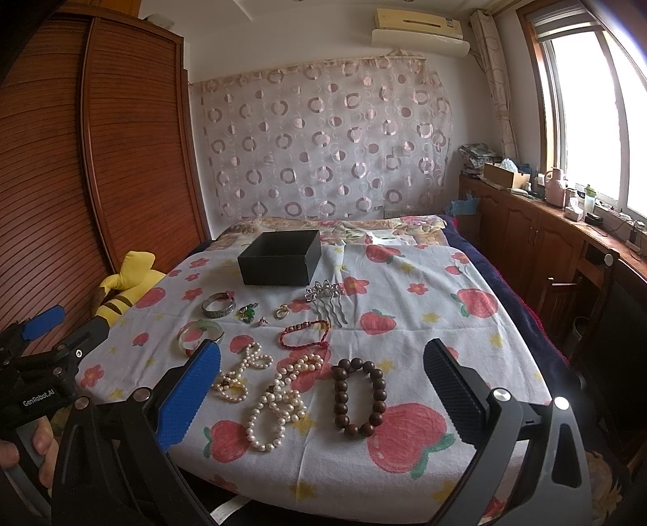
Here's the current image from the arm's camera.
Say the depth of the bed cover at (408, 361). The depth of the bed cover at (408, 361) is 26.1 cm.
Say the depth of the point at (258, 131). The depth of the point at (258, 131) is 191.2 cm.
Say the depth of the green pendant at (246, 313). The depth of the green pendant at (246, 313) is 36.8 cm.
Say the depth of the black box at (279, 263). The depth of the black box at (279, 263) is 41.0 cm.
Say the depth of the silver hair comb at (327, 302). The depth of the silver hair comb at (327, 302) is 38.0 cm.
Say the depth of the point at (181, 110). The depth of the point at (181, 110) is 104.1 cm.
